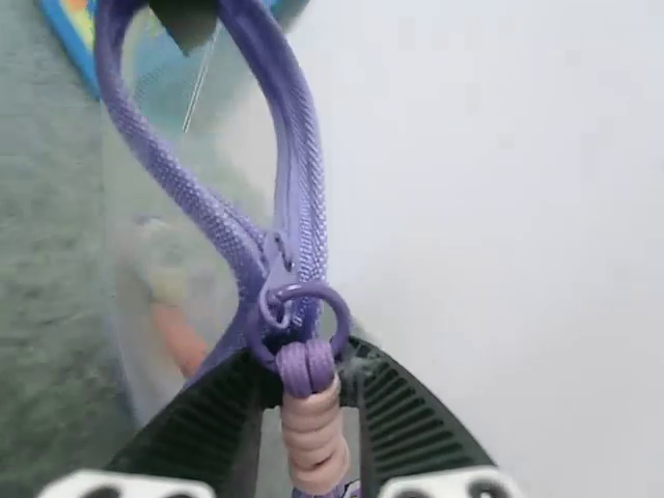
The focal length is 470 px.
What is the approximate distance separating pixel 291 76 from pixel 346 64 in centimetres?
41.2

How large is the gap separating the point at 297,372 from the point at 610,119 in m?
0.420

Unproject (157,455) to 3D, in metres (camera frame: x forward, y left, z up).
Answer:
(0.080, 0.032, -0.035)

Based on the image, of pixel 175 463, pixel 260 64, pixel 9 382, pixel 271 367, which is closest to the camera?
pixel 175 463

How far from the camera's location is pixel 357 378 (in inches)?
4.21

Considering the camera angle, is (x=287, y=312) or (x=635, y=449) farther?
(x=635, y=449)

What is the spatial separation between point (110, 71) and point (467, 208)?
15.36 inches

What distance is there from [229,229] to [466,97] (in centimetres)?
40.6

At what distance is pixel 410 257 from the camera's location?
0.491 m

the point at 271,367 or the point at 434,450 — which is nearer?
the point at 434,450

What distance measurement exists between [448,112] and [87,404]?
39.9cm

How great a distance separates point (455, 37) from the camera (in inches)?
18.38

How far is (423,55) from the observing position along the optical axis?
0.482 meters

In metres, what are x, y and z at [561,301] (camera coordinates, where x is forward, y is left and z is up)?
(0.436, -0.204, -0.048)

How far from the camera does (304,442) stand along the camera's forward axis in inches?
4.18

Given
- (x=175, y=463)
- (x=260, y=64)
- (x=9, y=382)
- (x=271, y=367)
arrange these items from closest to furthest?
1. (x=175, y=463)
2. (x=271, y=367)
3. (x=260, y=64)
4. (x=9, y=382)

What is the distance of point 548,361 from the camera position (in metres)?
0.439

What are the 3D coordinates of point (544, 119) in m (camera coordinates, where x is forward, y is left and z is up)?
(0.438, -0.188, 0.121)

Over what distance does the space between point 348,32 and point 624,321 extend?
39.9 centimetres

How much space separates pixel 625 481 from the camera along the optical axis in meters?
0.404

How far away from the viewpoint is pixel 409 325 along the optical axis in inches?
19.11

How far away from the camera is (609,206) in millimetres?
418

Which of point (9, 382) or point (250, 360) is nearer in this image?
point (250, 360)
